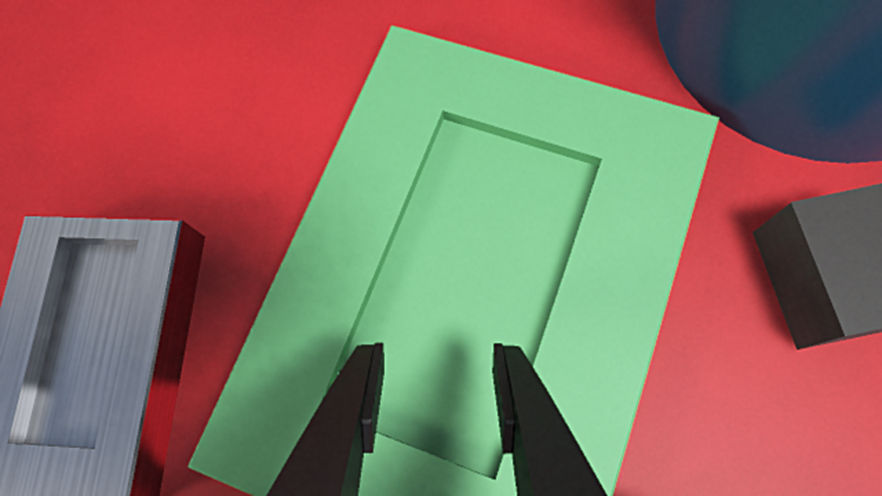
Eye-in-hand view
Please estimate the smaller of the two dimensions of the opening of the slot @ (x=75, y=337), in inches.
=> 0.8
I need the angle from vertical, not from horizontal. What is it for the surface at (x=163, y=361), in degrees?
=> 0
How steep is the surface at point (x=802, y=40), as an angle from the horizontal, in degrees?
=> 90
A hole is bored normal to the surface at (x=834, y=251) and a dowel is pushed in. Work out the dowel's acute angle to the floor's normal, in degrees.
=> 0
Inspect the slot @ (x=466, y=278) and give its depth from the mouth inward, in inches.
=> 0.2
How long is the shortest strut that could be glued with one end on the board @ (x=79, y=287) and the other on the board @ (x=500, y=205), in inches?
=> 0.4
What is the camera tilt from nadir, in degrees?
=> 18
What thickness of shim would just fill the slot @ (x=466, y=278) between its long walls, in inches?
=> 1.6
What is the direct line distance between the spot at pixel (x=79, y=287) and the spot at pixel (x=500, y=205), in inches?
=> 4.0
